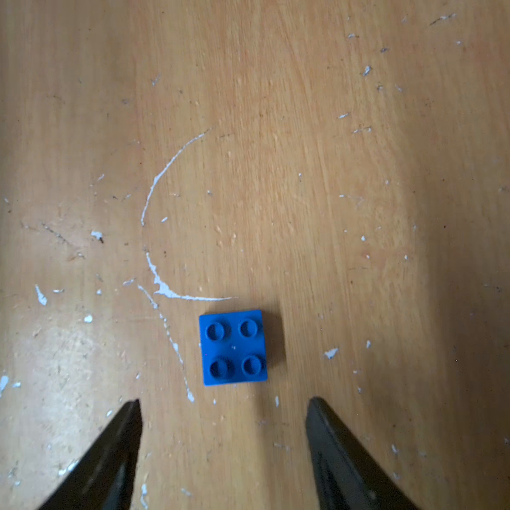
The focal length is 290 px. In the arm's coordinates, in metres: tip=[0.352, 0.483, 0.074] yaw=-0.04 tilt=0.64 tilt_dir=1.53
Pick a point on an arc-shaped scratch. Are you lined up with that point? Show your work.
Arc-shaped scratch: at (156, 180)
Going straight down, the gripper lands at: (217, 384)
Offset right in the picture ≈ -0.037 m
Offset up in the picture ≈ 0.104 m
Picture right, in the arm's axes = (cos(yaw), sin(yaw)) = (cos(-0.04), sin(-0.04)) = (0.999, -0.040)
Picture up, in the arm's axes = (-sin(yaw), cos(yaw)) = (0.040, 0.999)
Move = offset right × picture right + offset up × picture up = -0.037 × (0.999, -0.040) + 0.104 × (0.040, 0.999) = (-0.033, 0.105) m
Goal = tip + move = (0.352, 0.483) + (-0.033, 0.105) = (0.319, 0.588) m
Distance to move = √((-0.033)² + 0.105²) = 0.110 m
Lined up (within 0.02 m)? 0.110 ≥ 0.02, so no
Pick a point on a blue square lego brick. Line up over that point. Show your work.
Blue square lego brick: at (233, 347)
Going straight down, the gripper lands at: (217, 384)
Offset right in the picture ≈ 0.007 m
Offset up in the picture ≈ 0.015 m
Picture right, in the arm's axes = (cos(yaw), sin(yaw)) = (cos(-0.04), sin(-0.04)) = (0.999, -0.040)
Picture up, in the arm's axes = (-sin(yaw), cos(yaw)) = (0.040, 0.999)
Move = offset right × picture right + offset up × picture up = 0.007 × (0.999, -0.040) + 0.015 × (0.040, 0.999) = (0.008, 0.015) m
Goal = tip + move = (0.352, 0.483) + (0.008, 0.015) = (0.360, 0.498) m
Distance to move = √(0.008² + 0.015²) = 0.017 m
Lined up before the move (within 0.02 m)? 0.017 < 0.02, so yes
